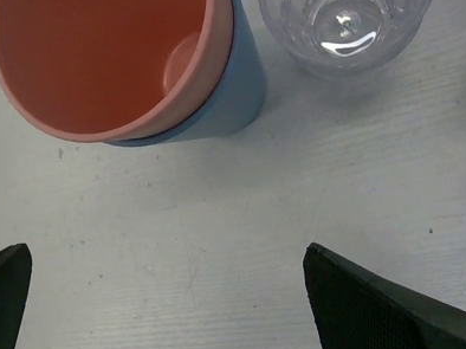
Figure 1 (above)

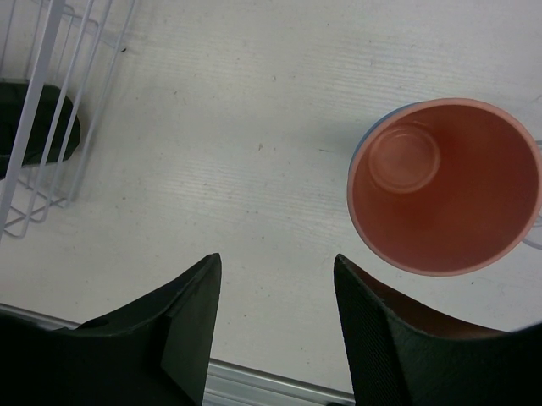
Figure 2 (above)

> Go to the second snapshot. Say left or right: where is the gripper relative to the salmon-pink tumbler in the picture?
left
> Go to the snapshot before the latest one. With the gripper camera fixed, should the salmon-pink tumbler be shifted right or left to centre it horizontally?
right
